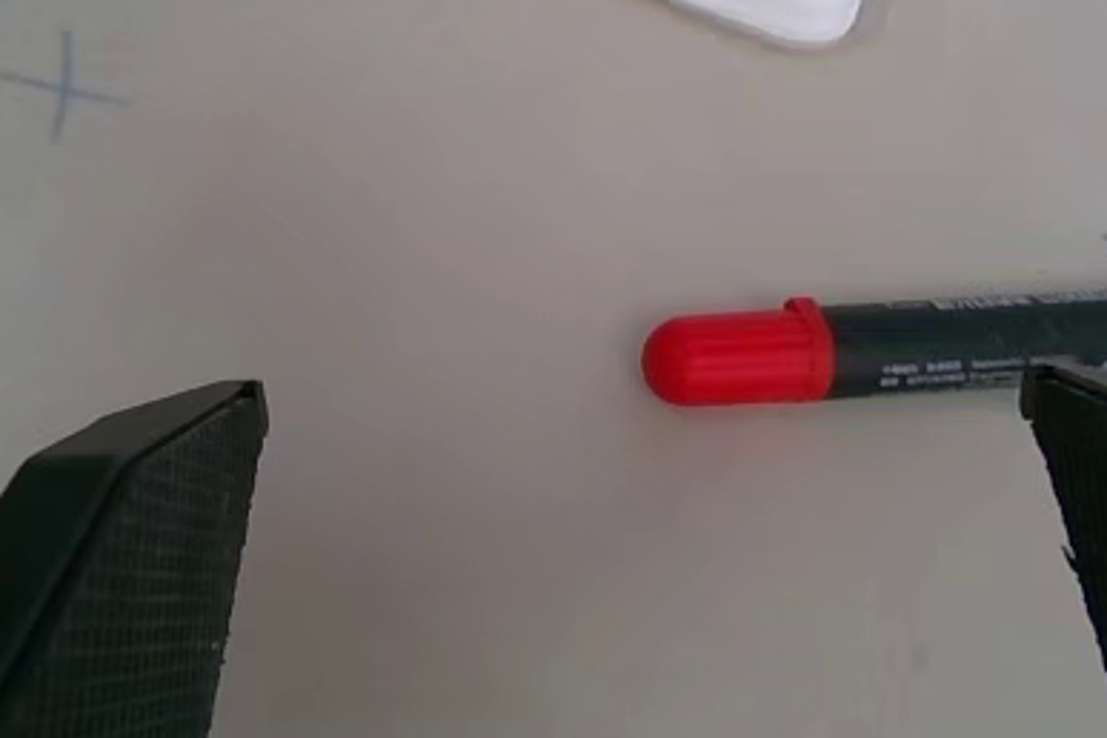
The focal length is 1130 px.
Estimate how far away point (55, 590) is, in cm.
6.4
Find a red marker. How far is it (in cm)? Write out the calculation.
Location: (948, 336)
Endpoints: (945, 302), (951, 390)
Size in pixels = √((951 - 945)² + (390 - 302)²) = 88 px
Actual size ≈ 1.7 cm
Depth = focal length × actual size / size in pixels = 1130 × 1.7 / 88 = 21.8 cm
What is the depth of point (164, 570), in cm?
7.7
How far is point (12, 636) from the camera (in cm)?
6.1
